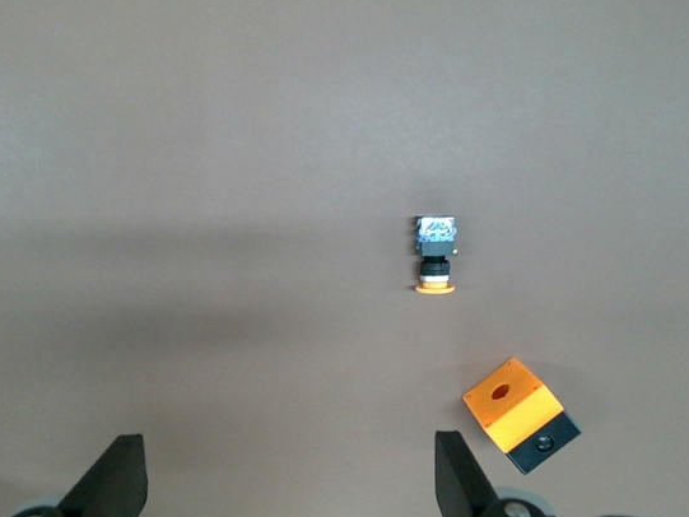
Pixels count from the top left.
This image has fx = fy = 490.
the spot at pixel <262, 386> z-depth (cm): 53
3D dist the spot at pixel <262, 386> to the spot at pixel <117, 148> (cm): 29
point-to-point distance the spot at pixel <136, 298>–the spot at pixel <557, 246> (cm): 44
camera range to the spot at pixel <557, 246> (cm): 52
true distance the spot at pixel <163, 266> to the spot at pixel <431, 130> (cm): 30
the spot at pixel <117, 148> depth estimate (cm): 48
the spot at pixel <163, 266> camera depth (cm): 50
